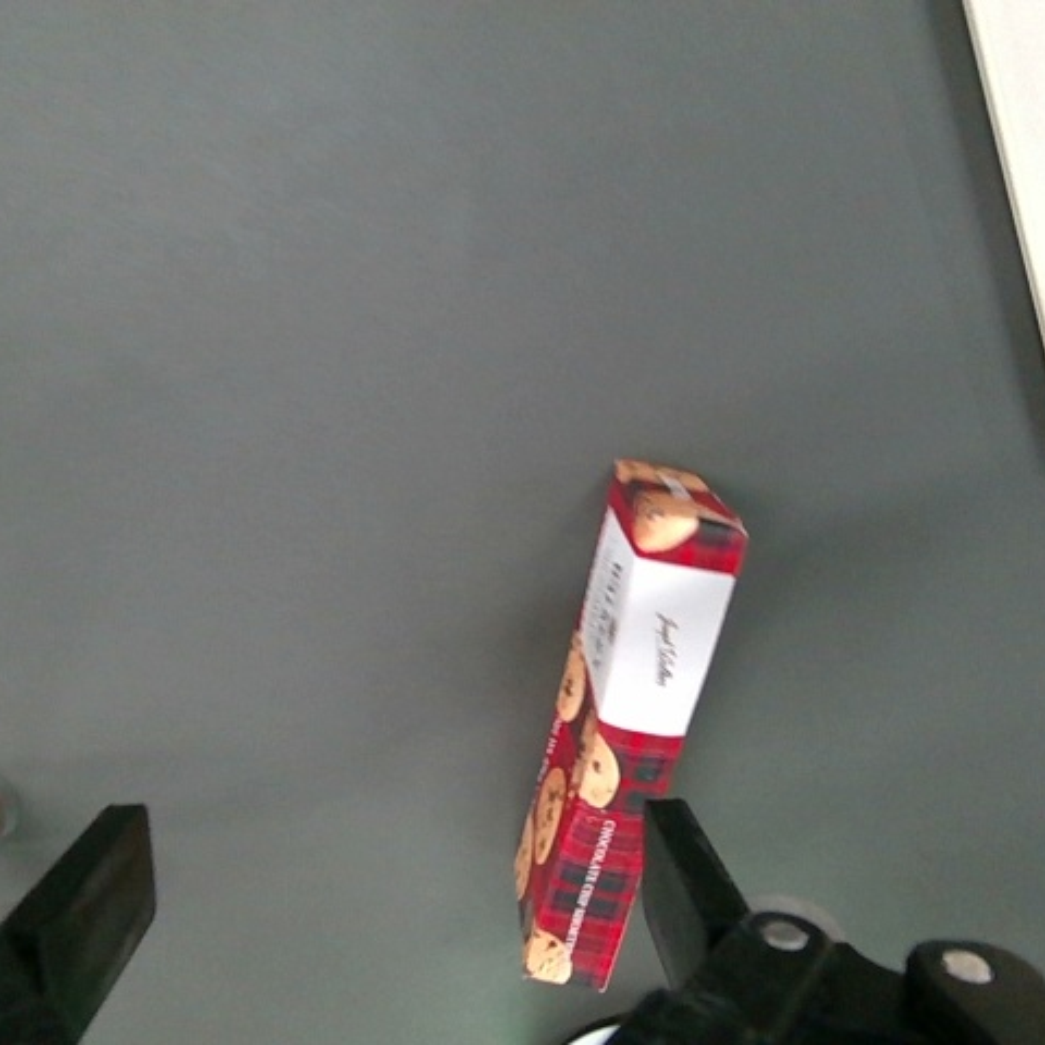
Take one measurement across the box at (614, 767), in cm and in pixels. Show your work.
True span ≈ 24.8 cm
Endpoints: (561, 982), (688, 471)
Span in the image = sqrt((688 - 561)^2 + (982 - 471)^2) = 527 px
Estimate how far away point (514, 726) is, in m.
0.45
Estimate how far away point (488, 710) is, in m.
0.45
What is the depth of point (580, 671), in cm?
41.0
